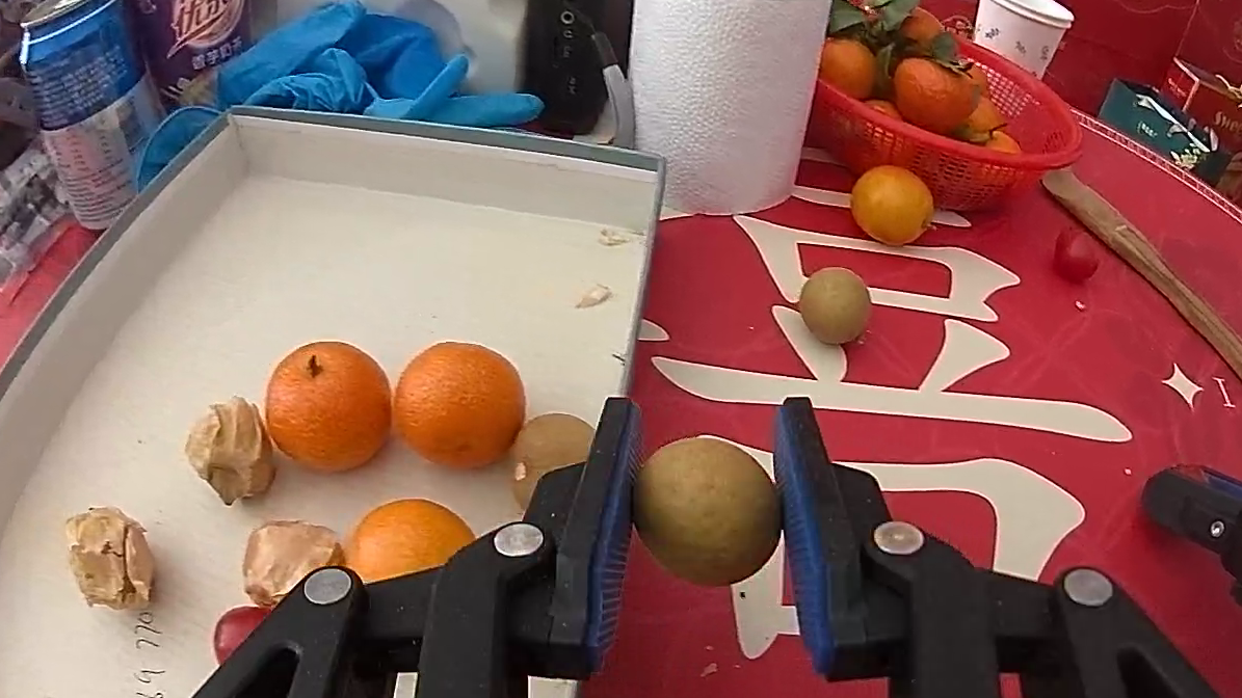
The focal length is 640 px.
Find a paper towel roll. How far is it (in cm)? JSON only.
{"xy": [729, 25], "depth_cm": 21.8}
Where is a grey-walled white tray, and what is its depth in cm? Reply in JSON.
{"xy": [290, 231], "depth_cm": 22.4}
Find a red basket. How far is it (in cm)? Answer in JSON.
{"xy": [966, 175], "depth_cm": 26.6}
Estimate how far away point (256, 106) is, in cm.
23.5
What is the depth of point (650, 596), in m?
0.148
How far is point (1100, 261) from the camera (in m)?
0.294
